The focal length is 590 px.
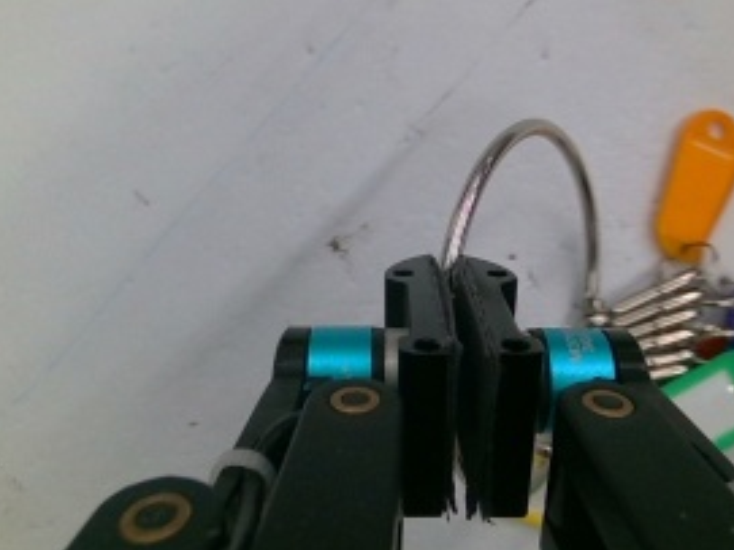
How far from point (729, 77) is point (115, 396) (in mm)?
211

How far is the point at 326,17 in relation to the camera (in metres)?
0.18

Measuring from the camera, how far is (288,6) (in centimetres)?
17.6

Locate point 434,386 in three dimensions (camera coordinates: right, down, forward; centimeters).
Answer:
(0.9, 1.5, 7.7)

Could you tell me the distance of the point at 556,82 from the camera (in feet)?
0.59

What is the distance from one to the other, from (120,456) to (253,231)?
74 millimetres

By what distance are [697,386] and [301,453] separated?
0.463 feet

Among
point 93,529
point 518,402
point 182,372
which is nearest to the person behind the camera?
point 93,529

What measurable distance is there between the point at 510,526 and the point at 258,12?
0.17 meters

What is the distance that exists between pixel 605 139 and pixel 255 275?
114 millimetres

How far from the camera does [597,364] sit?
7.7 centimetres

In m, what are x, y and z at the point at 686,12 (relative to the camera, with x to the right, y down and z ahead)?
(0.101, -0.083, 0.182)

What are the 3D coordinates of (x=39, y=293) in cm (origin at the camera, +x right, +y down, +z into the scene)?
(-9.3, 0.5, 17.0)

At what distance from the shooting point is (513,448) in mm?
77

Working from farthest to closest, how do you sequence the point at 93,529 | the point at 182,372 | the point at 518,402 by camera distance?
the point at 182,372 > the point at 518,402 > the point at 93,529

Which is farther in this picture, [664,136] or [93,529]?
[664,136]

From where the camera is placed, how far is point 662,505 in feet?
0.17

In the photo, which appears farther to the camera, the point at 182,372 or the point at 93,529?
the point at 182,372

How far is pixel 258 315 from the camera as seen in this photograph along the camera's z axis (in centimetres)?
17.2

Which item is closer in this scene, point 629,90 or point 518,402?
point 518,402

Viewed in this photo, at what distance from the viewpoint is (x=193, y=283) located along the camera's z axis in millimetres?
172

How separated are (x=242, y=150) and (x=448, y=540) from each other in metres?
0.13

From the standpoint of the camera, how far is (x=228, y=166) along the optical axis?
17.3cm
